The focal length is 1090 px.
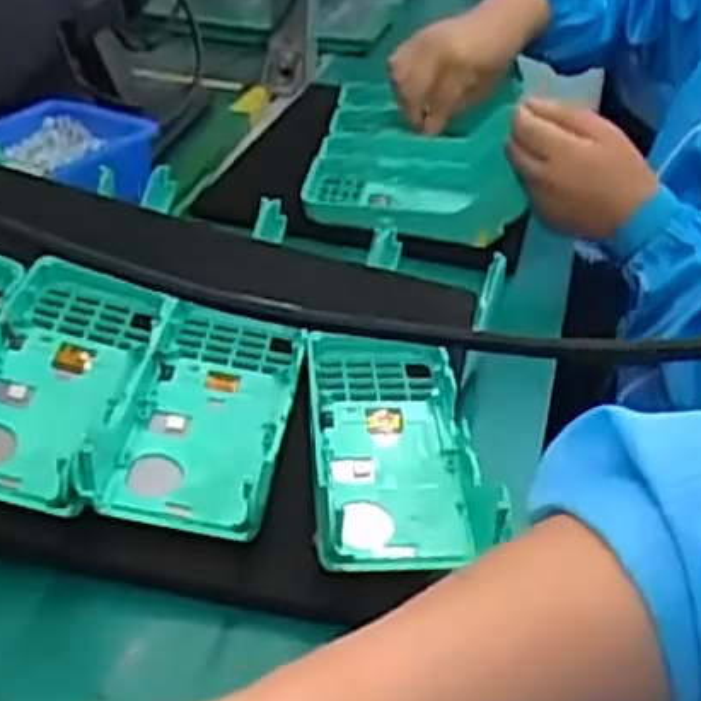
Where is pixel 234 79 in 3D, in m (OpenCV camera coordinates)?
(-0.113, -0.263, 1.104)

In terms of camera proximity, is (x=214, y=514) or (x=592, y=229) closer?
(x=214, y=514)

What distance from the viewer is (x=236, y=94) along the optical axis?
1.059m

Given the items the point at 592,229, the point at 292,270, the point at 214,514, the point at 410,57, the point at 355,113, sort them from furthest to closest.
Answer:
1. the point at 355,113
2. the point at 410,57
3. the point at 592,229
4. the point at 292,270
5. the point at 214,514

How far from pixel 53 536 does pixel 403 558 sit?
155mm

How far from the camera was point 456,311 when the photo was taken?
66.8 centimetres

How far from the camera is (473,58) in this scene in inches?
36.75

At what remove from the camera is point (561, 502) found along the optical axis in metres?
0.359

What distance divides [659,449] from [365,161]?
23.10 inches

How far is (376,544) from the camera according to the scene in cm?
48.7

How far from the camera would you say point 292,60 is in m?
1.147

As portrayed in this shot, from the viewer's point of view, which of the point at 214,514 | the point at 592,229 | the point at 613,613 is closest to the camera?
the point at 613,613

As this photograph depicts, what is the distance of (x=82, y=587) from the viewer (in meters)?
0.485

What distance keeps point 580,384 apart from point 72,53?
0.463 m

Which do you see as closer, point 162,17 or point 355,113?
point 355,113

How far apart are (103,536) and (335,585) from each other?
105mm

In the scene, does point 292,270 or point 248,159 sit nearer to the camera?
point 292,270

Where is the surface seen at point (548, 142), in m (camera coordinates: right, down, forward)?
(0.137, -0.143, 0.767)

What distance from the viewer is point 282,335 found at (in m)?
0.587

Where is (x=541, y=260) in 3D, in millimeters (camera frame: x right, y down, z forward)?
(141, -66, 808)

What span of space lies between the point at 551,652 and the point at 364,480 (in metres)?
0.216

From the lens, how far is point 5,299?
0.556 m
